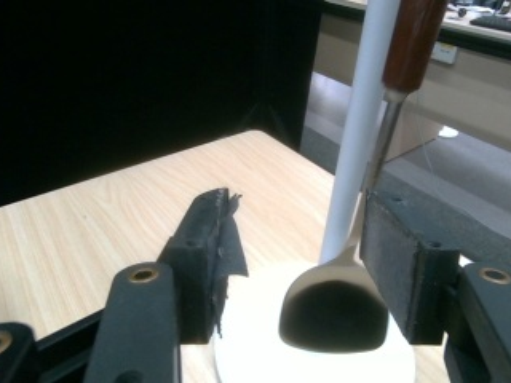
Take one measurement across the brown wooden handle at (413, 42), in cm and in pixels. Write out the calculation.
Actual size: about 1.5 cm
Edge pixels: (393, 36), (431, 49)
Size in the image = sqrt((431 - 393)^2 + (49 - 36)^2) = 40 px
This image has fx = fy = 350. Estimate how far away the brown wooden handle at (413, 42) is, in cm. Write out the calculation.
Distance from the camera = focal length * actual size / size in the image = 350 * 1.5 / 40 = 13.1 cm
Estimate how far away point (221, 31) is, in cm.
130.7
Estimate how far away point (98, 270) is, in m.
0.440
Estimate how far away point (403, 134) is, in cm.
182.3
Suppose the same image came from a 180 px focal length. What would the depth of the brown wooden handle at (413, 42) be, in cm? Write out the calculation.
Distance from the camera = focal length * actual size / size in the image = 180 * 1.5 / 40 = 6.8 cm
